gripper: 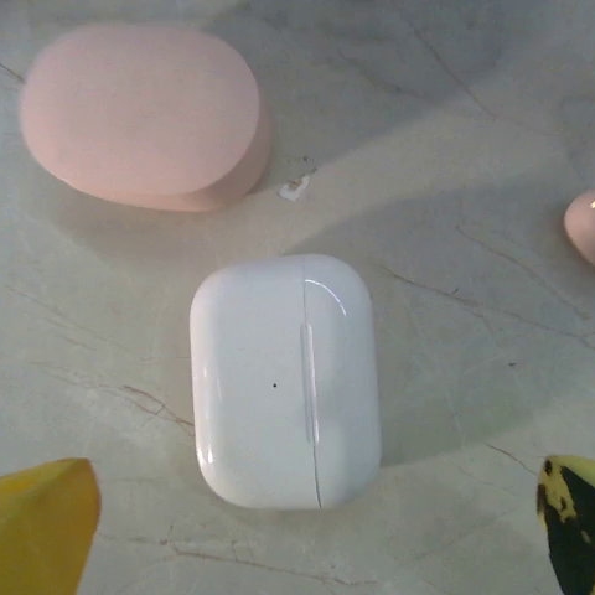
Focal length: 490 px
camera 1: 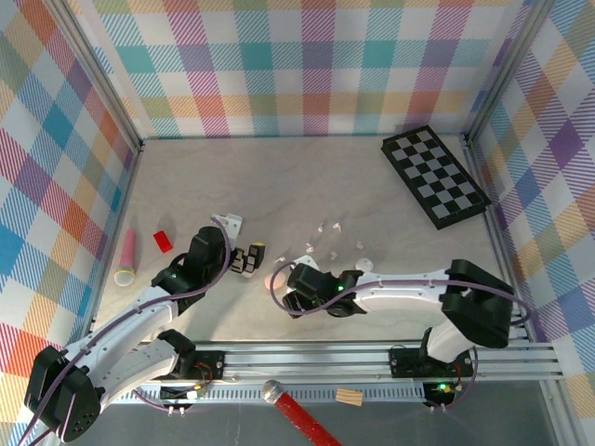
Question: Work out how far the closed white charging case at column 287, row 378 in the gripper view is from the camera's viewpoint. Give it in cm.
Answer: 10.8

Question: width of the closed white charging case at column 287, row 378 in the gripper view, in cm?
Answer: 4.2

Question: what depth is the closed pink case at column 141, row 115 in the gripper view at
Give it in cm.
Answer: 11.3

